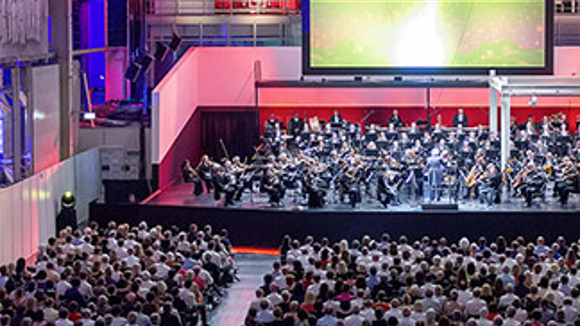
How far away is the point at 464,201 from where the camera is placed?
1002 inches

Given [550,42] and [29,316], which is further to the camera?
[550,42]

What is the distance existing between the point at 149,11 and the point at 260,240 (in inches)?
530

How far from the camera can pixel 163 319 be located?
1578 centimetres

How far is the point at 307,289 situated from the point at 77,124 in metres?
13.0

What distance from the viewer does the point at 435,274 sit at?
56.3 ft

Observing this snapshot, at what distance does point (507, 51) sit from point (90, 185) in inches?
380

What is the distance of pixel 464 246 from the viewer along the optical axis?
1842 cm

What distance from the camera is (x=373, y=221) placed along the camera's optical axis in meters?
23.8

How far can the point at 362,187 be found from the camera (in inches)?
1013

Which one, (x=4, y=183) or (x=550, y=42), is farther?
(x=550, y=42)

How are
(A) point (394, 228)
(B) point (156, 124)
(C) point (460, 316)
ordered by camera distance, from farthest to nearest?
1. (B) point (156, 124)
2. (A) point (394, 228)
3. (C) point (460, 316)

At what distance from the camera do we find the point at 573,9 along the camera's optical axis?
115 feet

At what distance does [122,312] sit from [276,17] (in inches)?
844

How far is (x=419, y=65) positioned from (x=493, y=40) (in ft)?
5.69

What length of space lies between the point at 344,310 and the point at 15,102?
1120 centimetres

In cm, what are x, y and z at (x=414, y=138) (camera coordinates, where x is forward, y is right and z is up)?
(2895, 268, 52)

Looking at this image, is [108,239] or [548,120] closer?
[108,239]

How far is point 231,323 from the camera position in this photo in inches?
739

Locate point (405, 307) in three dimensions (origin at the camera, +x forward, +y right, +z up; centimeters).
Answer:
(1479, 127, -158)

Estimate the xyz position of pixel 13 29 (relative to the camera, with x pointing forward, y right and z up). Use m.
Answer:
(24.13, -4.86, 2.35)

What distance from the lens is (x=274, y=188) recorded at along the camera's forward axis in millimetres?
25054

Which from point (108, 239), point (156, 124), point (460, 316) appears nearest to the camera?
point (460, 316)
